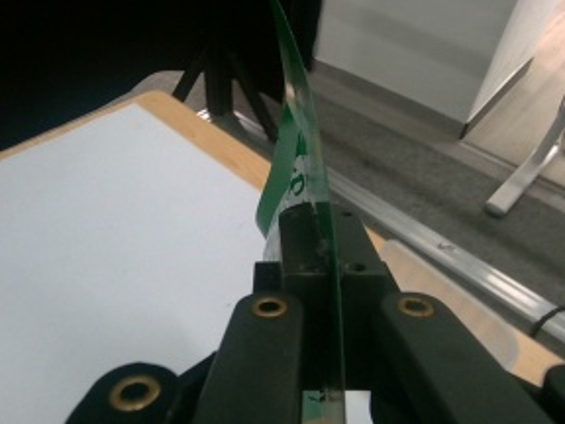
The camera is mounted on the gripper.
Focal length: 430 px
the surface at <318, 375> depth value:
81 millimetres.
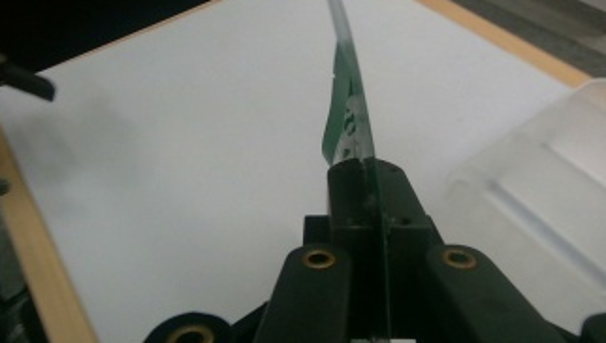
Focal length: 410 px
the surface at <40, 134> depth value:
433 millimetres.
